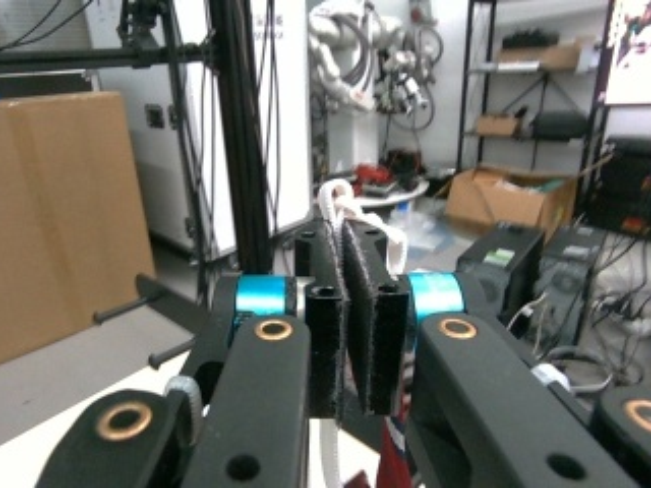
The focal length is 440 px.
Operator: The spot at pixel (255, 340) and the spot at pixel (344, 39): which is further from the camera?
Robot: the spot at pixel (344, 39)
Operator: Relative to the camera, is the spot at pixel (464, 214) nearer than the spot at pixel (491, 90)? Yes or no?
Robot: yes
Operator: What is the depth value of the spot at pixel (377, 204) (cm)? Spell it out.
Robot: two hundred seventy-two centimetres
Operator: how far away is the spot at pixel (352, 74) from the camera in this shot
Use cm. Spell it out.
Robot: two hundred seventy-two centimetres
Operator: Let me check the distance from the spot at pixel (464, 214) to the spot at pixel (377, 204). Use cm. Spell it out.
Robot: fifty centimetres
Operator: Looking at this photo, what's the depth of the spot at pixel (464, 135) (cm)? Spell it out.
Robot: two hundred ninety-six centimetres
